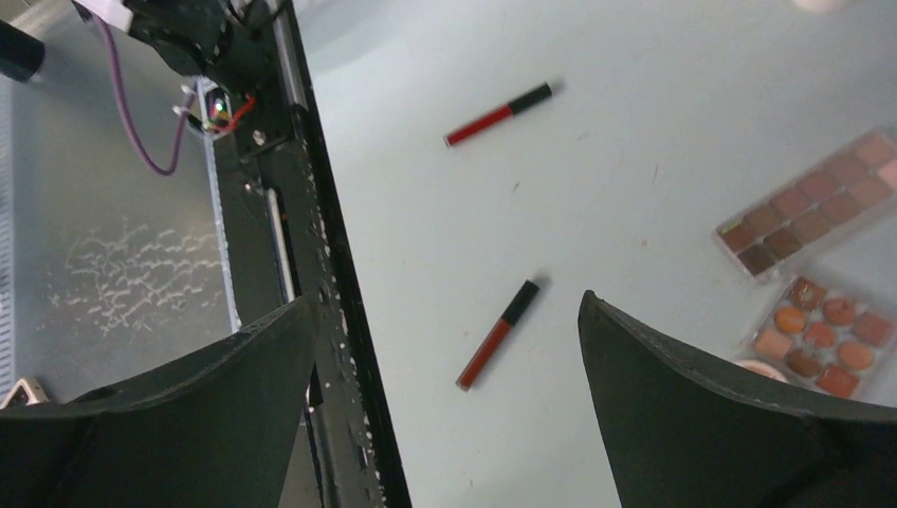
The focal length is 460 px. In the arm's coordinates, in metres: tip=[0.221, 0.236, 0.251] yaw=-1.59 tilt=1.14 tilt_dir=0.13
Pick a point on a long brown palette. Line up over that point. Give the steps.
Long brown palette: at (808, 202)
Spot straight below the gripper: (539, 338)
Error right in the picture: about 0.196 m
Error up in the picture: about 0.093 m
Picture right, in the arm's axes = (cos(yaw), sin(yaw)) = (cos(-1.59), sin(-1.59)) = (-0.019, -1.000)
Picture up, in the arm's axes = (-sin(yaw), cos(yaw)) = (1.000, -0.019)
Move = error right * picture right + error up * picture up = 0.196 * (-0.019, -1.000) + 0.093 * (1.000, -0.019) = (0.089, -0.198) m
Goal = tip + move = (0.221, 0.236) + (0.089, -0.198) = (0.310, 0.038) m
Distance to move = sqrt(0.089^2 + (-0.198)^2) = 0.217 m
Lined up to begin with (within 0.02 m)? 0.217 >= 0.02, so no
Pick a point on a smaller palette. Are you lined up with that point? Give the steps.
Smaller palette: at (820, 337)
Spot straight below the gripper: (539, 338)
Error right in the picture: about 0.189 m
Error up in the picture: about -0.002 m
Picture right, in the arm's axes = (cos(yaw), sin(yaw)) = (cos(-1.59), sin(-1.59)) = (-0.019, -1.000)
Picture up, in the arm's axes = (-sin(yaw), cos(yaw)) = (1.000, -0.019)
Move = error right * picture right + error up * picture up = 0.189 * (-0.019, -1.000) + (-0.002) * (1.000, -0.019) = (-0.006, -0.189) m
Goal = tip + move = (0.221, 0.236) + (-0.006, -0.189) = (0.215, 0.047) m
Distance to move = sqrt((-0.006)^2 + (-0.189)^2) = 0.189 m
Lined up (within 0.02 m)? 0.189 >= 0.02, so no
